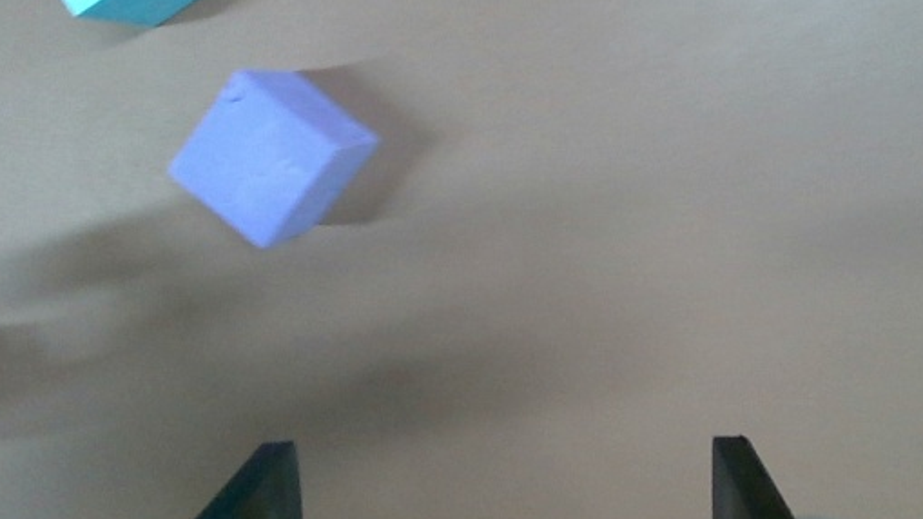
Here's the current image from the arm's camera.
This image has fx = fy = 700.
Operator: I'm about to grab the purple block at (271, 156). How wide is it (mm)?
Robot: 72 mm
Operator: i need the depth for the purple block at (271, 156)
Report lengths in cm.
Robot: 32.1 cm
